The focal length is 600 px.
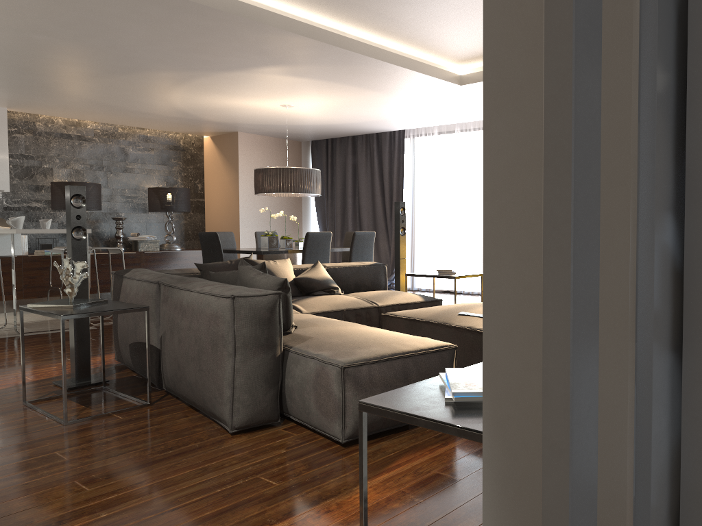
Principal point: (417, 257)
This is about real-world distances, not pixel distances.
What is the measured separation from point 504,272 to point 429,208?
28.0 feet

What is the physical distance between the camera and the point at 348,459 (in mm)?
2592

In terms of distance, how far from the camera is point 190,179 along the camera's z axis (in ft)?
31.9

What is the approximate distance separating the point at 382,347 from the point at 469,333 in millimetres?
856

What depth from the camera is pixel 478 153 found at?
897cm

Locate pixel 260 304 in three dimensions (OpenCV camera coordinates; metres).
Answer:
(-0.76, 0.23, 2.91)

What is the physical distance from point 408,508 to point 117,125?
8.46 m

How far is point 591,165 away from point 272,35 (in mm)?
4640

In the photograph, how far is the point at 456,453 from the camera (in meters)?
2.65

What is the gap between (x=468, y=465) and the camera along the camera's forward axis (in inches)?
99.3

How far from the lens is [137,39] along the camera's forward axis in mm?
4782

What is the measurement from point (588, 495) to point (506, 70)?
635 mm

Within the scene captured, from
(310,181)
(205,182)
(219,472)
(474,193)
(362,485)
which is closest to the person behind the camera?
(362,485)

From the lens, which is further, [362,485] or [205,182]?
[205,182]

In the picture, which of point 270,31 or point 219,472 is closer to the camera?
point 219,472

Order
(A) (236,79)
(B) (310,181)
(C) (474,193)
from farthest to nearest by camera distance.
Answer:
(C) (474,193) > (B) (310,181) > (A) (236,79)

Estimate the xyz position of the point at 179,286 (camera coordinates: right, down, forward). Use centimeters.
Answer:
(-135, 17, 343)

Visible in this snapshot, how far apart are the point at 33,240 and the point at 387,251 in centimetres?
495

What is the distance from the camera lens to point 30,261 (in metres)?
7.36

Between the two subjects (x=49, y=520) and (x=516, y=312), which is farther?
(x=49, y=520)

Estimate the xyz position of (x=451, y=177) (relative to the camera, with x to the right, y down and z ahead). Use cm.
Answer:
(52, -122, 923)

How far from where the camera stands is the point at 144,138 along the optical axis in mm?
9122

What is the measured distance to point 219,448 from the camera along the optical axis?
272 cm
